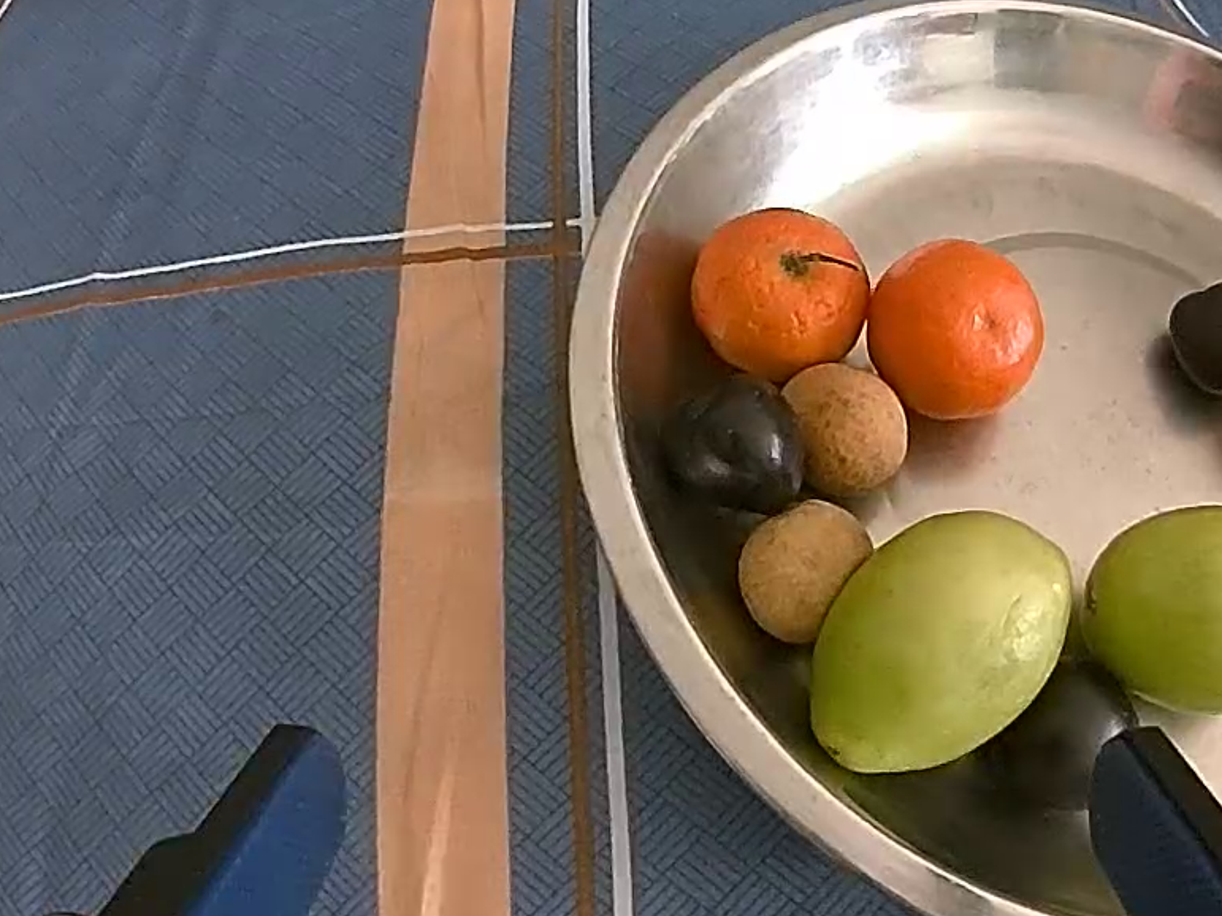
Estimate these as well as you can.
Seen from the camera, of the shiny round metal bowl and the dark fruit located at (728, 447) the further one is the shiny round metal bowl.
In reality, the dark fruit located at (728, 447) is 23 mm wide.
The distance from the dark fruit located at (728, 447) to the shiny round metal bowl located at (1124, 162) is 154 mm.
